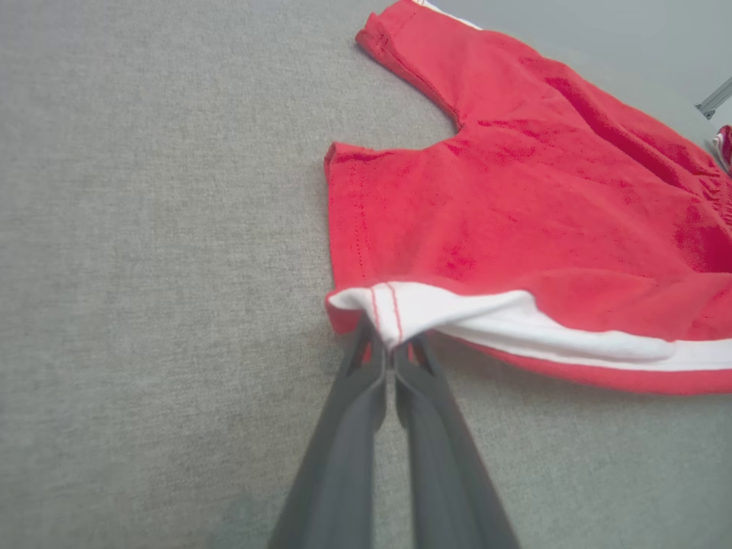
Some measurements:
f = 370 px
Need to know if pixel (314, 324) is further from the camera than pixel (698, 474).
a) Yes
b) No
b
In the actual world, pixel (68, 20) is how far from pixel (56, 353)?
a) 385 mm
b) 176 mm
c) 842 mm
b
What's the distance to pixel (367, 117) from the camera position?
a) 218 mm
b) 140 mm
a
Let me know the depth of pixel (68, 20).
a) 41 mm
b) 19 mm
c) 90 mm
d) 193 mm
d
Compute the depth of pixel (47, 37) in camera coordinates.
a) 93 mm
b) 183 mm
b
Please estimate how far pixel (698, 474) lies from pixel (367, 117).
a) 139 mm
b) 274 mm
b
